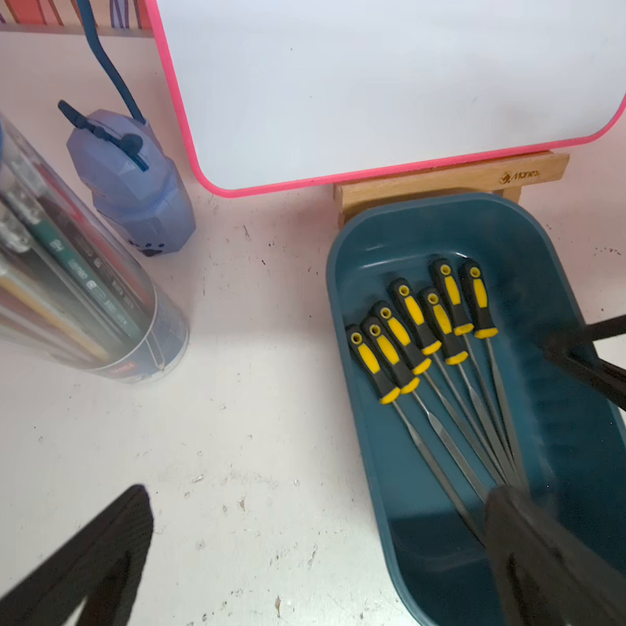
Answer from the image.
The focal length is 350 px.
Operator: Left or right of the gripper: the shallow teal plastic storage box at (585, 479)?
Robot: right
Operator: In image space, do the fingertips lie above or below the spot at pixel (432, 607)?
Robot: above
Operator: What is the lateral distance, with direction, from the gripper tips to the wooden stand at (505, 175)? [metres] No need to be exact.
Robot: right by 0.15
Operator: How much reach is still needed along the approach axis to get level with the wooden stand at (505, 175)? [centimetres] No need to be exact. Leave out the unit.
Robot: 23
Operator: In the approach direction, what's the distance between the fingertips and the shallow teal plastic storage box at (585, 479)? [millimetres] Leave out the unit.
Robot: 103
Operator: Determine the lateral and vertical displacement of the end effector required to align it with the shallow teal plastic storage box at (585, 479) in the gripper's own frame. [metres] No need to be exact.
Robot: right by 0.19, down by 0.12
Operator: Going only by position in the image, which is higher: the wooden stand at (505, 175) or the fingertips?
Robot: the wooden stand at (505, 175)
